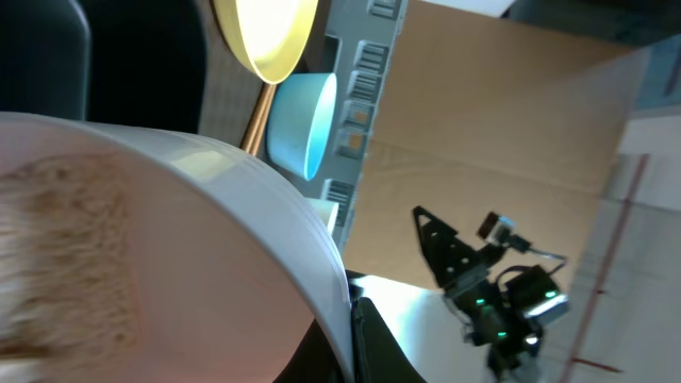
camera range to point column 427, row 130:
101cm
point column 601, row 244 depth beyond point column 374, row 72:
214cm
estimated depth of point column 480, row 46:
97cm
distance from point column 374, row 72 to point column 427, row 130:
59cm
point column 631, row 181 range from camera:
252cm
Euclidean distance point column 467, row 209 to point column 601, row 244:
225cm
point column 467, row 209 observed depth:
104cm
